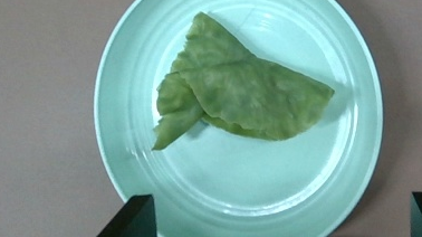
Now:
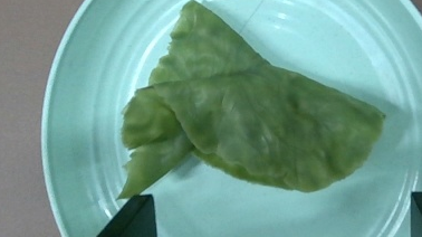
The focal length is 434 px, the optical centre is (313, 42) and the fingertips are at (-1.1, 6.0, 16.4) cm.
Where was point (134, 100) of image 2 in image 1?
[164, 81]
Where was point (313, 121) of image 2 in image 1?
[285, 94]
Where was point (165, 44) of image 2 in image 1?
[182, 43]
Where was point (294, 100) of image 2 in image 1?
[272, 80]
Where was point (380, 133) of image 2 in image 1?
[328, 101]
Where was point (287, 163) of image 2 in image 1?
[267, 121]
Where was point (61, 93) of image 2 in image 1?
[107, 77]
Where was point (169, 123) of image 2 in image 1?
[187, 97]
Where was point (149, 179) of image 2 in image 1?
[172, 137]
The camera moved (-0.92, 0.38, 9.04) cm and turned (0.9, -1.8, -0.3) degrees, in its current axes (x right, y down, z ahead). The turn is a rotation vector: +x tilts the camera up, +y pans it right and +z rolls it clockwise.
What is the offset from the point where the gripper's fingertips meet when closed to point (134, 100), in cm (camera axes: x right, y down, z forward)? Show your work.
Same point in image 1: (164, 81)
Lens distortion: small
Without the rotation = (164, 81) rotated by (-0.9, 1.8, 0.3) degrees = (179, 87)
Parallax in x = 179 − 134 = 45 px
Pixels from centre = 179 − 313 = -134 px
Depth = (focal length × move right − pixels from centre × move ahead) / parallax = (434 × (-0.92) − (-134) × 9.04) / 45 = (-399.28 − (-1211.36)) / 45 = 812.08 / 45 = 18.0 cm
Right of the camera = (x − centre x) × depth / focal length = (134 − 313) × 18.0 / 434 = -7.4 cm
Down from the camera = (y − centre y) × depth / focal length = (100 − 42) × 18.0 / 434 = 2.4 cm
Offset = (right, down, depth) − fingertips = (-7.4, 2.4, 18.0) − (-1.1, 6.0, 16.4) = (-6.3, -3.6, 1.6) cm
Between the fingers? no
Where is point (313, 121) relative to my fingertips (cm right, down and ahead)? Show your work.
Same point in image 1: (285, 94)
Lens distortion: small
Without the rotation = (285, 94) rotated by (-0.9, 1.8, 0.3) degrees = (298, 101)
Parallax in y = 101 − 121 = -20 px
Pixels from centre = 101 − 42 = 59 px
Depth = (focal length × move down − pixels from centre × move ahead) / parallax = (434 × 0.38 − 59 × 9.04) / (-20) = (164.92 − 533.36) / (-20) = -368.44 / (-20) = 18.4 cm
Right of the camera = (x − centre x) × depth / focal length = (313 − 313) × 18.4 / 434 = 0.0 cm
Down from the camera = (y − centre y) × depth / focal length = (121 − 42) × 18.4 / 434 = 3.3 cm
Offset = (right, down, depth) − fingertips = (0.0, 3.3, 18.4) − (-1.1, 6.0, 16.4) = (1.1, -2.7, 2.0) cm
Between the fingers? no
